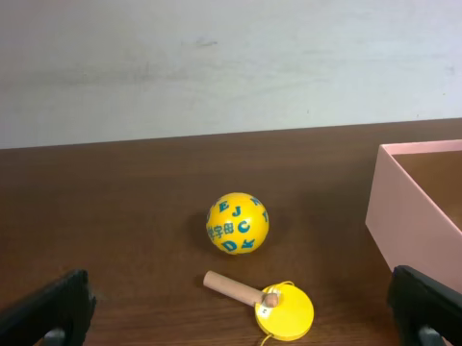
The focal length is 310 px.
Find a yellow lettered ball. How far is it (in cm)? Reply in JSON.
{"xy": [237, 217], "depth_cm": 32.1}
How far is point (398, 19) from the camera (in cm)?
53.2
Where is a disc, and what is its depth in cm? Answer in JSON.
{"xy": [286, 320], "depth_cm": 25.6}
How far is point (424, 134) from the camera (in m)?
0.571
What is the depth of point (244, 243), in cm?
32.0
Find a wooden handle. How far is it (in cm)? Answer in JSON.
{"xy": [224, 284], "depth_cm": 28.5}
